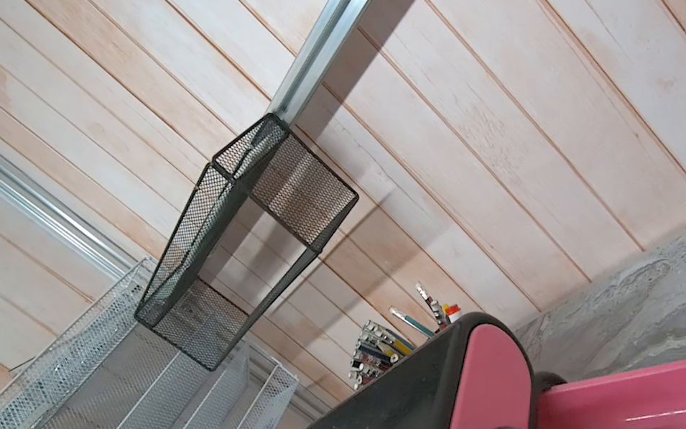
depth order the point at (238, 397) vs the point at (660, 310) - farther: the point at (238, 397)
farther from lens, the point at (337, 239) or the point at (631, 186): the point at (337, 239)
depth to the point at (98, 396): 70 centimetres
